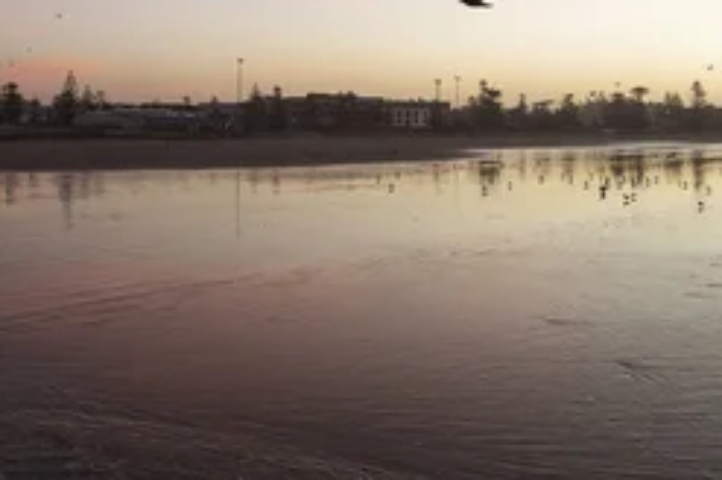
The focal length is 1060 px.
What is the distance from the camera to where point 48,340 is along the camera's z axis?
14.2m

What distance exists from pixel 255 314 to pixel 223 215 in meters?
16.0

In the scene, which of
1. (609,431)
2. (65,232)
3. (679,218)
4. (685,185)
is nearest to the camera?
(609,431)

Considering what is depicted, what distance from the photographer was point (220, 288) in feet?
60.4

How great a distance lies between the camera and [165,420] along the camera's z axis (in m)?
10.7

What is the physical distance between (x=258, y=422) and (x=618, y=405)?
3.72 m

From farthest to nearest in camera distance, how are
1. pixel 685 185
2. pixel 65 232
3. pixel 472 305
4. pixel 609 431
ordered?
pixel 685 185, pixel 65 232, pixel 472 305, pixel 609 431

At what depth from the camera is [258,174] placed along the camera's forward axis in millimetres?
56469

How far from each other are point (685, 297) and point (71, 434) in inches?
441

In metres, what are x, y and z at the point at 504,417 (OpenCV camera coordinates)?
(1.42, 1.73, 10.87)

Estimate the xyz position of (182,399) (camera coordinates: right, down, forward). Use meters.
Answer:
(-1.89, 1.65, 11.41)

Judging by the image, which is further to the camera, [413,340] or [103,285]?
[103,285]

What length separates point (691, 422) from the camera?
1068 cm

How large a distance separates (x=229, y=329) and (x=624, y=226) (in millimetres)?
17245

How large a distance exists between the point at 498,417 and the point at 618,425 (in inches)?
45.4

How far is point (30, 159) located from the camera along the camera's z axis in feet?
214

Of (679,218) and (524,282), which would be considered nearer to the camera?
(524,282)

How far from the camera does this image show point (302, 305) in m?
16.9

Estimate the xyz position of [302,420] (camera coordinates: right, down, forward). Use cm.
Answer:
(-58, 174, 1070)

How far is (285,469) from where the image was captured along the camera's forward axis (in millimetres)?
9227

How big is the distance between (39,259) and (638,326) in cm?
1229

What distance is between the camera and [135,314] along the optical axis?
1598 centimetres

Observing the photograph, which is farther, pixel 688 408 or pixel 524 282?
pixel 524 282
